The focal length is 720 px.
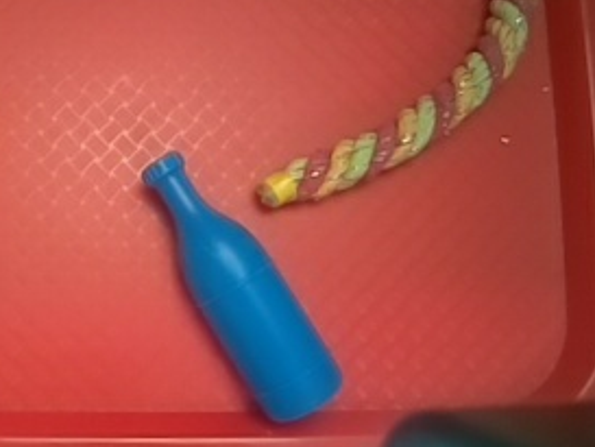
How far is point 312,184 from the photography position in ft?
1.054

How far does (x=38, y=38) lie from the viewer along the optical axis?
31.2 centimetres

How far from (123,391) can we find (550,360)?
0.189 metres

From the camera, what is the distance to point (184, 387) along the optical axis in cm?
30.3

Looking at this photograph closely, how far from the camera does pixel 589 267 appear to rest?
343 millimetres

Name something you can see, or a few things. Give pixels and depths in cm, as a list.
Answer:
- bottle [247, 304]: 29.0 cm

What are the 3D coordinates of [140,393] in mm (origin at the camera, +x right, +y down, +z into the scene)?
(-64, 72, 298)

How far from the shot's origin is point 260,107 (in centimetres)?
33.1

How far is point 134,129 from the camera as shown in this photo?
1.036 feet

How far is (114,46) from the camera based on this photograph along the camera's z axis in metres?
0.319

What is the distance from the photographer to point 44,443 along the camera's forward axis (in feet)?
0.896

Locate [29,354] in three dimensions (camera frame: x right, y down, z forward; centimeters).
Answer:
(-11.1, 5.5, 28.8)

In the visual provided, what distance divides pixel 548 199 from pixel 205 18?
174 millimetres

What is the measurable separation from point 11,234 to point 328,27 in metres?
0.171

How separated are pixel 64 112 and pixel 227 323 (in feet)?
0.389
